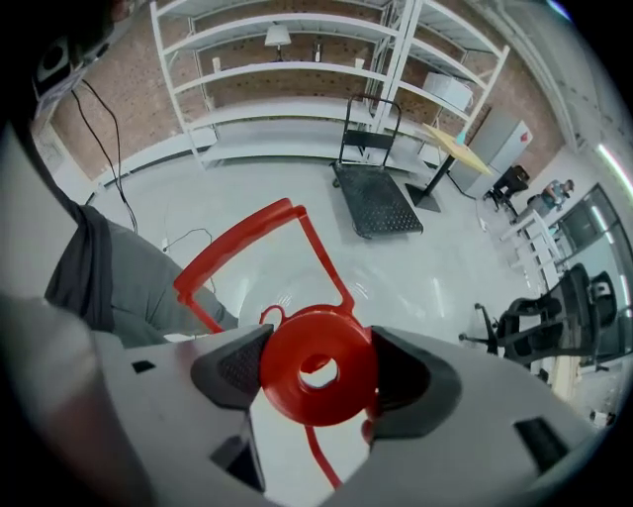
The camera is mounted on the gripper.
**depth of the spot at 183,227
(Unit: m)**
Estimated at 1.102 metres.

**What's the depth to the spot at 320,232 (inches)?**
It's roughly 47.3 inches from the lens.

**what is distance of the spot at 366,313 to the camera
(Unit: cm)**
94.3 centimetres.

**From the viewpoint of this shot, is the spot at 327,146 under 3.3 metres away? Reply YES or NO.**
YES

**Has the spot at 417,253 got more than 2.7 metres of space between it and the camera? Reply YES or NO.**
NO

